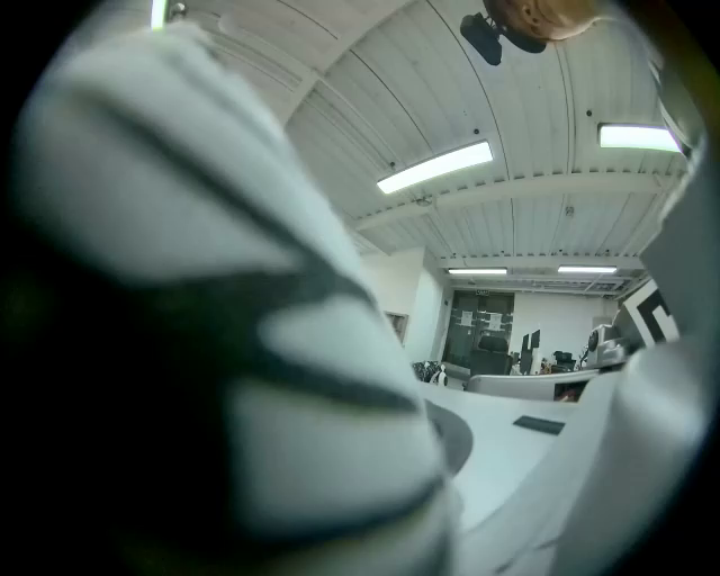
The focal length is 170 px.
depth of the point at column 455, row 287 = 4.8 m
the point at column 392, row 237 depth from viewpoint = 3.5 m
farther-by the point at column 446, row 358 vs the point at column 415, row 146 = 3.1 m
